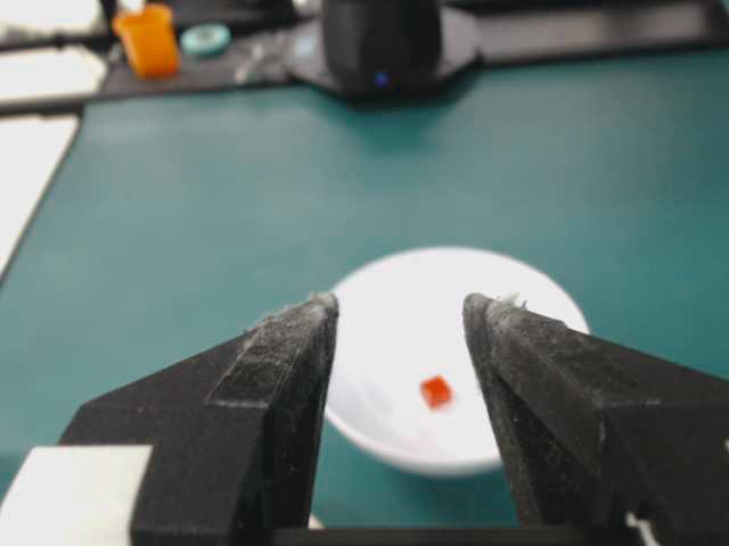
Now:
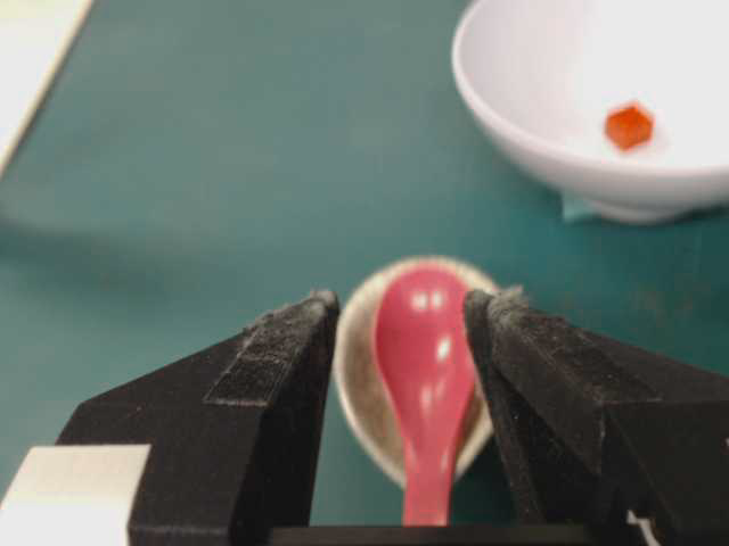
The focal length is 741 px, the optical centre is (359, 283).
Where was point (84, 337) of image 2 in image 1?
out of view
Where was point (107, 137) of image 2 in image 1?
[41, 363]
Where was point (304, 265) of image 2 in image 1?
hidden
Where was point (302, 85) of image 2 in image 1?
[205, 325]
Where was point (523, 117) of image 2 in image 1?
[366, 384]
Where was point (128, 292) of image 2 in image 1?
hidden
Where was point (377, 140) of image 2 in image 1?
hidden
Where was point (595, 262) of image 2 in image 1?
[412, 502]
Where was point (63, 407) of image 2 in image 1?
out of view
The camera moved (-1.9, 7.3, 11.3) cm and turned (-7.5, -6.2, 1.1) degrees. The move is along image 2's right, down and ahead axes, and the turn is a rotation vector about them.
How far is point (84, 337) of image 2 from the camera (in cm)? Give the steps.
In image 1: out of view, so can't triangulate
Depth ~ 32.0 cm
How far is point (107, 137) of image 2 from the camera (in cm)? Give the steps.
In image 1: (41, 363)
Lens distortion: small
Corrected for the turn = (41, 363) rotated by (7.5, 6.2, -1.1) degrees = (134, 269)
Shift in y = 269 - 137 = 132 px
Pixels from centre = 269 - 283 = -14 px
Depth = (focal length * move down - pixels from centre * move ahead) / shift = (741 * 7.3 - (-14) * 11.3) / 132 = (5409.3 - (-158.2)) / 132 = 5567.5 / 132 = 42.2 cm
